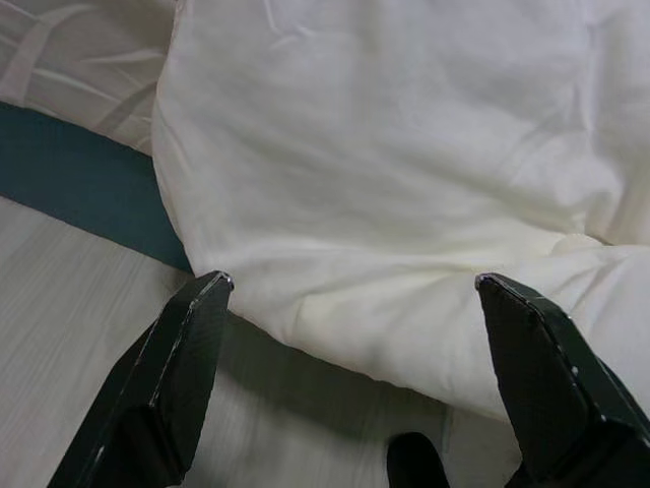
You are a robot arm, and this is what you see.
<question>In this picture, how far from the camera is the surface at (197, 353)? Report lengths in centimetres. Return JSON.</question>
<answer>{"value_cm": 8.3}</answer>
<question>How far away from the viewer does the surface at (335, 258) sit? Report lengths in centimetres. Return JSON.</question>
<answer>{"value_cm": 22.1}</answer>
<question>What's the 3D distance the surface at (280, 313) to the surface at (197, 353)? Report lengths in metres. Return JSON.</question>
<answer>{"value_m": 0.159}</answer>
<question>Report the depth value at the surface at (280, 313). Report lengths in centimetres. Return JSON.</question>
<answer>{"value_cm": 24.1}</answer>
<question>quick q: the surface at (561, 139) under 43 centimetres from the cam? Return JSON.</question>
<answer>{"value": true}</answer>
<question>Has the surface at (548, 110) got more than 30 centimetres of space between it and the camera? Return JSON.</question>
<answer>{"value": false}</answer>
